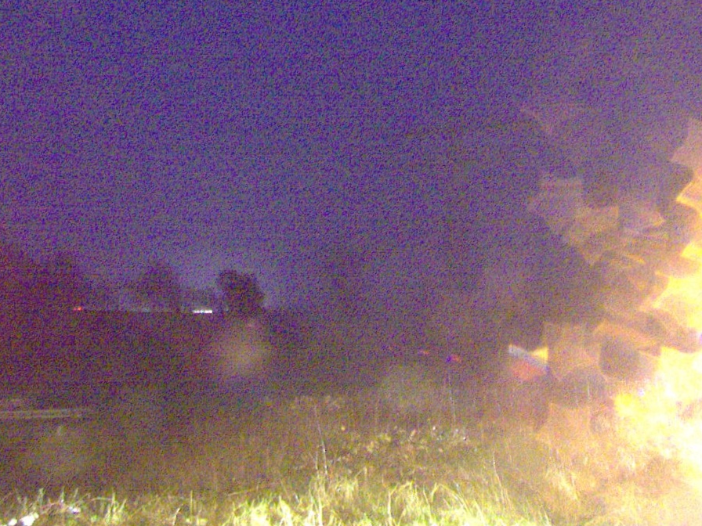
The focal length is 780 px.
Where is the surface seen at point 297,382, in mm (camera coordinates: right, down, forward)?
(-3778, 8010, 53355)

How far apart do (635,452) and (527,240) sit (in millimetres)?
5710

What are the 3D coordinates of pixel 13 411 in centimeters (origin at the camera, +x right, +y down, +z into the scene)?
(-1219, 514, 2713)

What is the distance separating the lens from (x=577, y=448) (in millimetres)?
8811

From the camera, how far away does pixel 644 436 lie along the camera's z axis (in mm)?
8475

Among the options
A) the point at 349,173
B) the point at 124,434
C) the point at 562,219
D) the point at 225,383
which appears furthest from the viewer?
the point at 225,383

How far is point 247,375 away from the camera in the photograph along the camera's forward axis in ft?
195

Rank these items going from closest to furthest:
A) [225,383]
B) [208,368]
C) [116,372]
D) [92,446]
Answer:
[92,446], [225,383], [116,372], [208,368]

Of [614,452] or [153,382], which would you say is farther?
[153,382]

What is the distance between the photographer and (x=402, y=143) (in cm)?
237

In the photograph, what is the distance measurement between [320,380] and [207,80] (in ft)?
177

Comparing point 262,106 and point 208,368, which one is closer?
point 262,106

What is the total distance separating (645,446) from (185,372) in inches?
2236

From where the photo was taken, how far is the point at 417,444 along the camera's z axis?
756cm

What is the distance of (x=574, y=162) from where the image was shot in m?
2.32

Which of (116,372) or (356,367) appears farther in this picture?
(356,367)

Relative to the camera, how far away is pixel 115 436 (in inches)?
831

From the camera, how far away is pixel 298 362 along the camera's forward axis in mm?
75316

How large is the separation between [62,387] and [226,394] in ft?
36.3

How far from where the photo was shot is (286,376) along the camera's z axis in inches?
2326

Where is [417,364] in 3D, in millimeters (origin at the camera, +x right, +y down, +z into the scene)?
(6259, 9228, 73308)

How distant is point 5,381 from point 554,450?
6149 centimetres

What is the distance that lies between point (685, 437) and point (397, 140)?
7.43 meters
